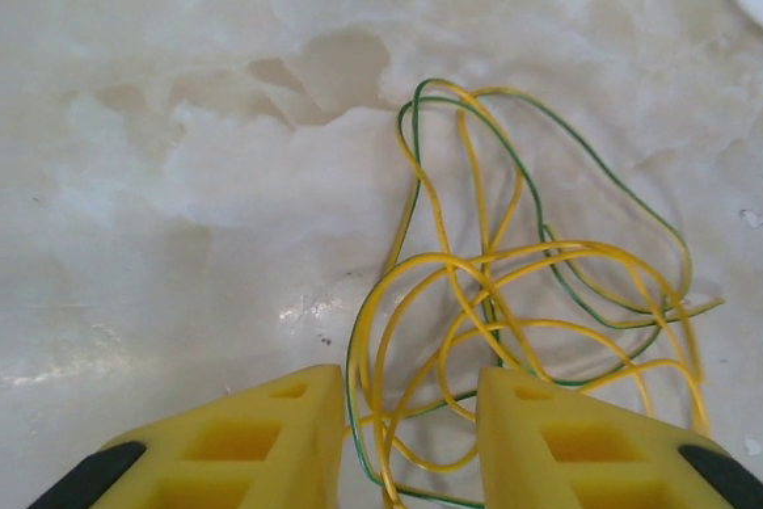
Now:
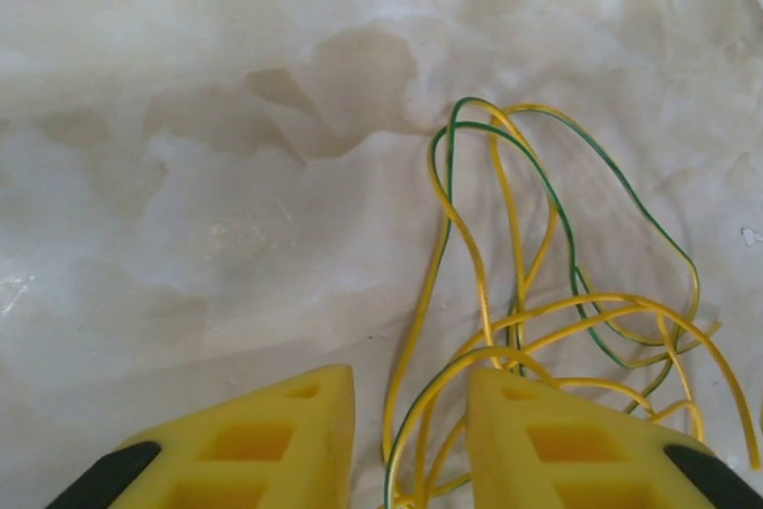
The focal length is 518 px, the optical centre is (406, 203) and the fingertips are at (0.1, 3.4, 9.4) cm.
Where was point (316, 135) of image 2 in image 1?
[304, 109]
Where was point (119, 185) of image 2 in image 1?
[150, 139]
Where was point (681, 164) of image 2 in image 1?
[663, 146]
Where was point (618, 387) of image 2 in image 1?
[598, 337]
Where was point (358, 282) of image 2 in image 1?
[337, 227]
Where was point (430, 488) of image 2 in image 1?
[401, 407]
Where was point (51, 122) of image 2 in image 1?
[106, 94]
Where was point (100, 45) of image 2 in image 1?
[141, 42]
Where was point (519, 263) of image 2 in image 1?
[485, 223]
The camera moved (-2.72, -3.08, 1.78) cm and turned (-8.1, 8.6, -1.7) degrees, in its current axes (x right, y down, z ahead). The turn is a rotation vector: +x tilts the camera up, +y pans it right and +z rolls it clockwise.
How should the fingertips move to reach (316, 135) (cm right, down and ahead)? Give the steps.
Same point in image 1: (304, 109)
Lens distortion: small
Without the rotation = (304, 109) rotated by (8.1, -8.6, 1.7) degrees = (219, 20)
Parallax in y = 20 − 135 = -115 px
Pixels from centre = 20 − 203 = -183 px
Depth = (focal length × move down − pixels from centre × move ahead) / parallax = (518 × (-3.08) − (-183) × 1.78) / (-115) = (-1595.44 − (-325.74)) / (-115) = -1269.7 / (-115) = 11.0 cm
Right of the camera = (x − centre x) × depth / focal length = (316 − 406) × 11.0 / 518 = -1.9 cm
Down from the camera = (y − centre y) × depth / focal length = (135 − 203) × 11.0 / 518 = -1.4 cm
From the fingertips = (right, down, depth) − fingertips = (-1.9, -1.4, 11.0) − (0.1, 3.4, 9.4) = (-2.0, -4.8, 1.6) cm
Would closing now pinch that exact spot? no
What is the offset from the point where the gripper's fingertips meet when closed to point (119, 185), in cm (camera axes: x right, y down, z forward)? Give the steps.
Same point in image 1: (150, 139)
Lens distortion: small
Without the rotation = (150, 139) rotated by (8.1, -8.6, 1.7) degrees = (38, 43)
Parallax in y = 43 − 185 = -142 px
Pixels from centre = 43 − 203 = -160 px
Depth = (focal length × move down − pixels from centre × move ahead) / parallax = (518 × (-3.08) − (-160) × 1.78) / (-142) = (-1595.44 − (-284.8)) / (-142) = -1310.64 / (-142) = 9.2 cm
Right of the camera = (x − centre x) × depth / focal length = (119 − 406) × 9.2 / 518 = -5.1 cm
Down from the camera = (y − centre y) × depth / focal length = (185 − 203) × 9.2 / 518 = -0.3 cm
From the fingertips = (right, down, depth) − fingertips = (-5.1, -0.3, 9.2) − (0.1, 3.4, 9.4) = (-5.2, -3.7, -0.2) cm
Would closing now pinch that exact spot? no
